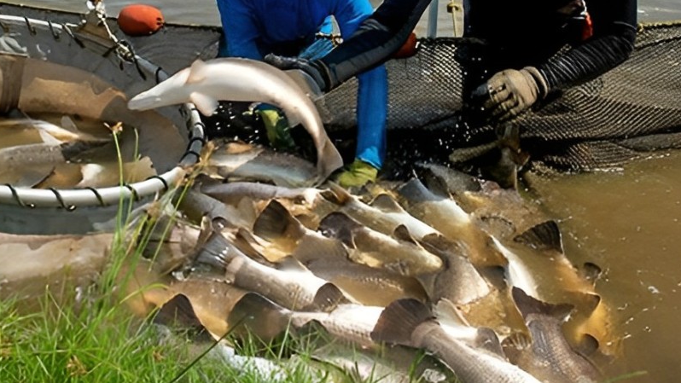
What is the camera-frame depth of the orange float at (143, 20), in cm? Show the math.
Edges: (116, 20), (164, 20)
True span across the view ≈ 27.4 cm
Span in the image = 164 − 116 = 48 px
Focal length ≈ 820 px
Distance = focal length × true span / span in the image = 820 × 27.4 / 48 = 468.1 cm
